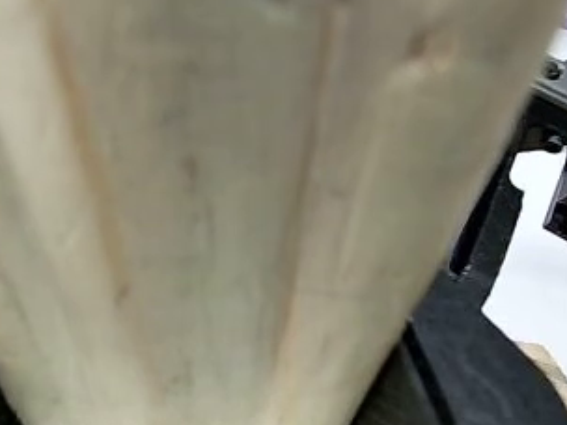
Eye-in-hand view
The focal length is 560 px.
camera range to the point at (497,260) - 15.3 centimetres
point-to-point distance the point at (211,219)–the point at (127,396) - 2.4 centimetres
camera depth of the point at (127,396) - 6.4 centimetres
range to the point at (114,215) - 5.4 centimetres
